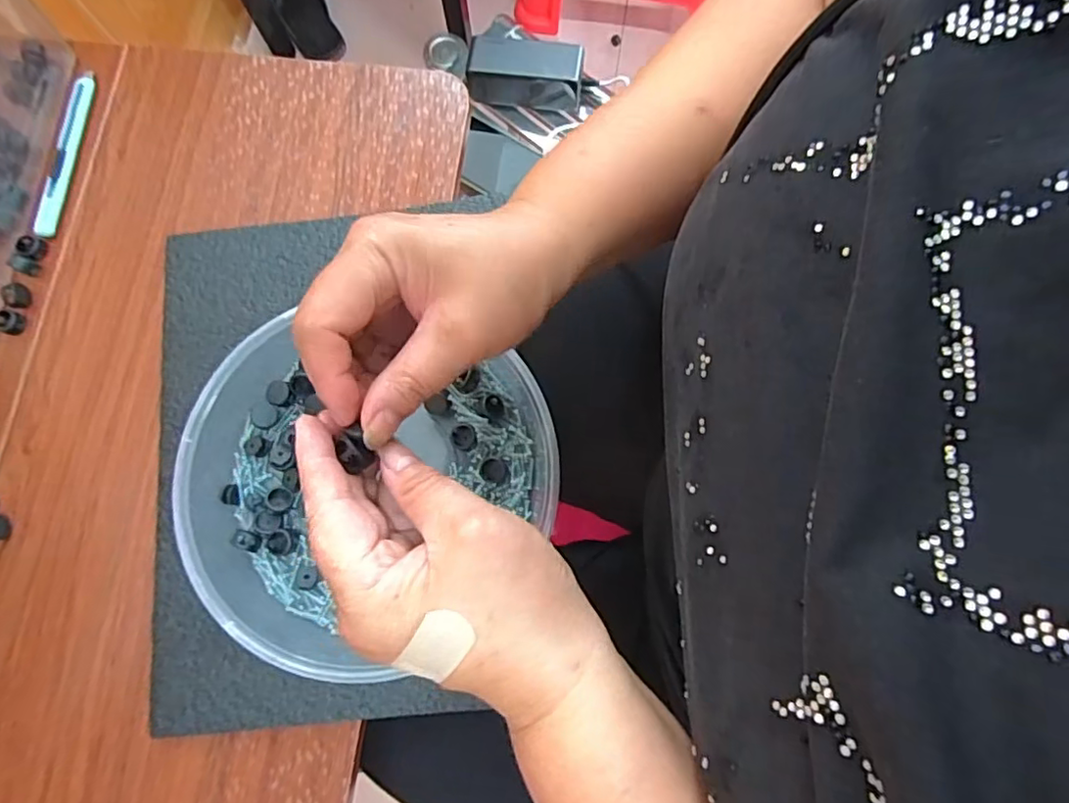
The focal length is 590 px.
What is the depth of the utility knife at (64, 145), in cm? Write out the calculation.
Edge pixels: (90, 72), (41, 238)
Actual size across the line of sight ≈ 13.8 cm
Apparent size = √((90 − 41)² + (238 − 72)²) = 173 px
Depth = focal length × actual size / apparent size = 590 × 13.8 / 173 = 47.1 cm
